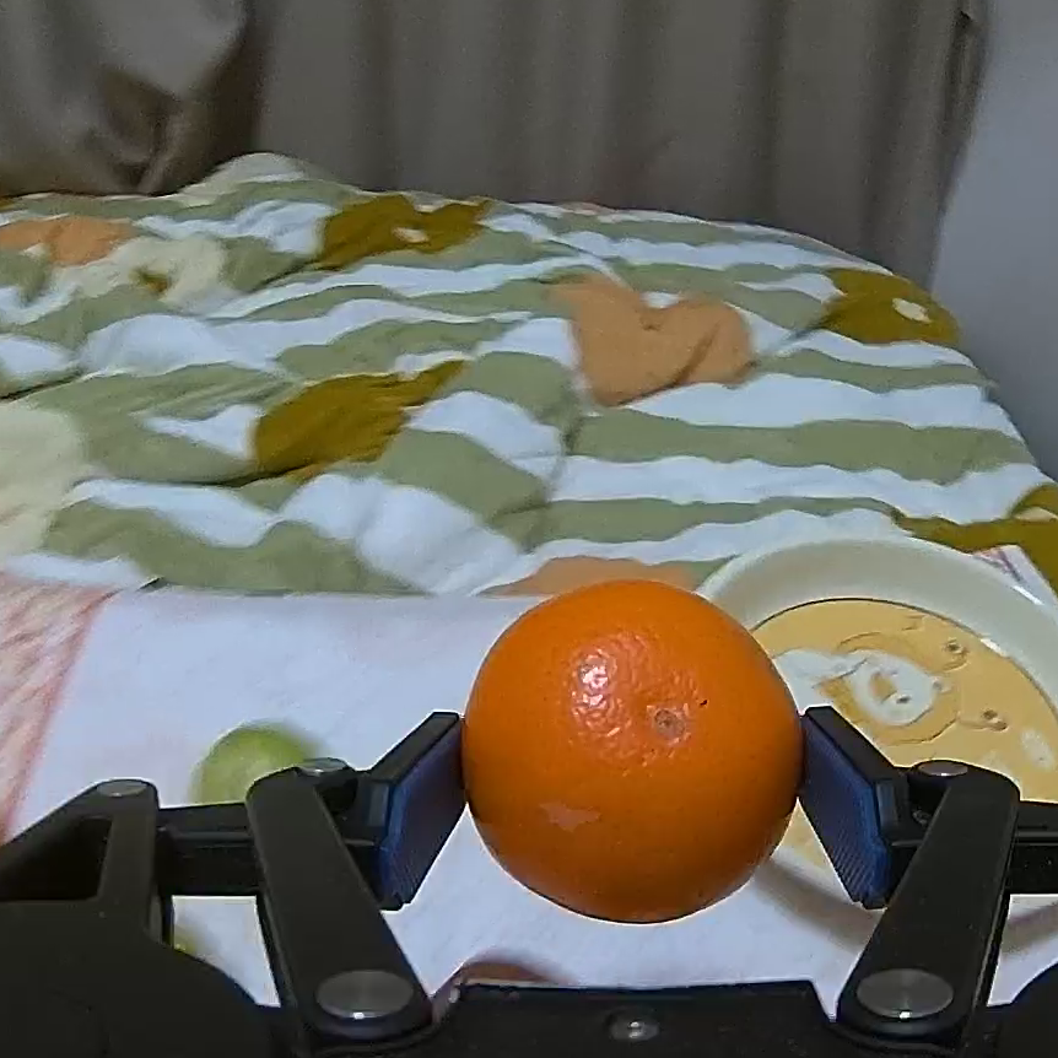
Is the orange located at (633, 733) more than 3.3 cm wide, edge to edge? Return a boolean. true
